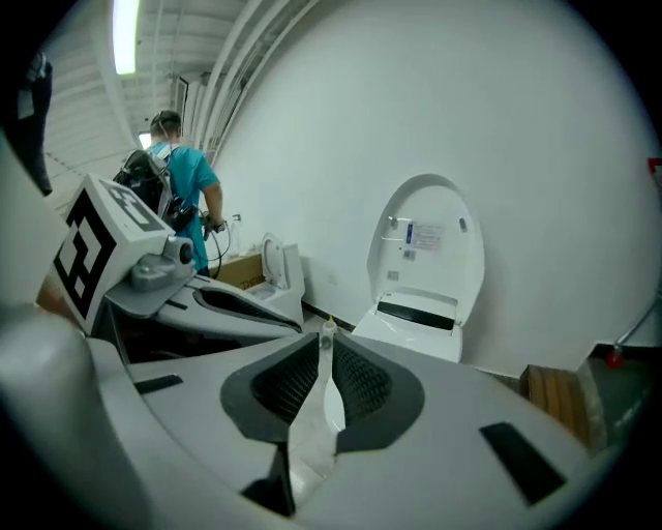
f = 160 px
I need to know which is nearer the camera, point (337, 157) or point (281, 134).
point (337, 157)

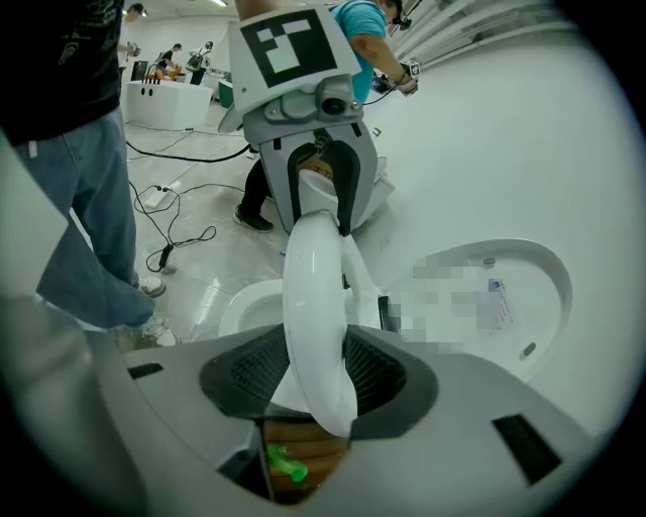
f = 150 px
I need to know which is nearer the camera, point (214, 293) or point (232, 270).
point (214, 293)

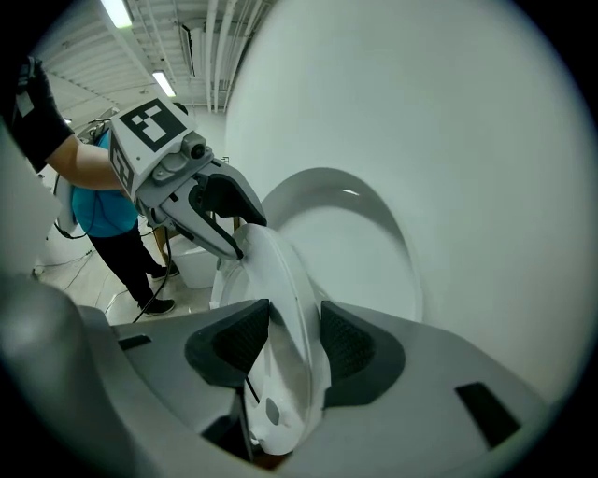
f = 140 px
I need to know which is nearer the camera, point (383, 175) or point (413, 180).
point (413, 180)

